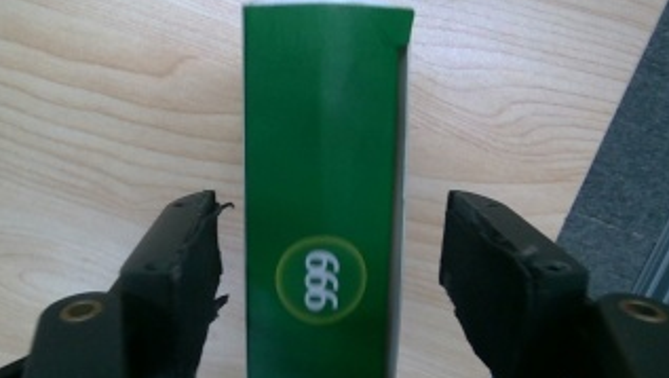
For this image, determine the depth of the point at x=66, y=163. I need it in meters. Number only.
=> 0.208
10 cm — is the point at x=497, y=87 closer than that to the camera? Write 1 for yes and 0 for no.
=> 0
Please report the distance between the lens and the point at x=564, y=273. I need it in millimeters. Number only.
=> 73
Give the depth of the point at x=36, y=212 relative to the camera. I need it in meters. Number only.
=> 0.211
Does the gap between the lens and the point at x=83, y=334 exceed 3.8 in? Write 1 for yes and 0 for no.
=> 0
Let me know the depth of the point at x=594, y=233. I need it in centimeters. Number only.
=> 97.5
